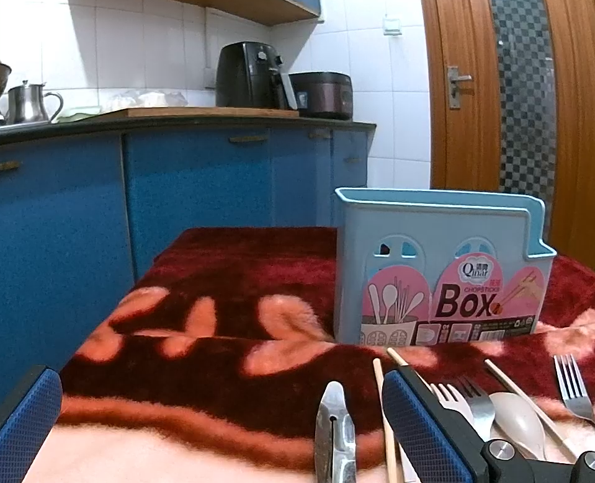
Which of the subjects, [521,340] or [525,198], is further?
[525,198]

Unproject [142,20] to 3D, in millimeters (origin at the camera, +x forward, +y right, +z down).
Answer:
(1126, -514, -807)

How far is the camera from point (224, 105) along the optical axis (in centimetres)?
130.4

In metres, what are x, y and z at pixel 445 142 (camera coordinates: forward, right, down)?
(1.505, 0.639, -0.415)

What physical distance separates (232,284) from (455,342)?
21.9 centimetres

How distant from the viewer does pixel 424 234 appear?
0.256m

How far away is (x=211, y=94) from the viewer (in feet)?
4.866

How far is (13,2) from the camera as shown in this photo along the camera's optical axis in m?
0.719

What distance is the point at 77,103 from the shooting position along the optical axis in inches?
38.88

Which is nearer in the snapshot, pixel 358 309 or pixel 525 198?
pixel 358 309

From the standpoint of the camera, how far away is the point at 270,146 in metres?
1.034

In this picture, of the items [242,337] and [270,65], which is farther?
[270,65]

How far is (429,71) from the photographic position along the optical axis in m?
1.453

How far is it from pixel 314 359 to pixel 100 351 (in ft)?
0.513

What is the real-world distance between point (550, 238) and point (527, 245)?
4.671ft

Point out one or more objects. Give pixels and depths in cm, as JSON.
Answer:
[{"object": "light blue utensil box", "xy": [439, 267], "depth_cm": 26.1}, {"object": "metal knife", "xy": [335, 460], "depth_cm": 16.1}, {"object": "pale spoon", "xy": [518, 423], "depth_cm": 17.2}]

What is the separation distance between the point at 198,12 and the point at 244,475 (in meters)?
1.630

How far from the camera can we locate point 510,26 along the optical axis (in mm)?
1221
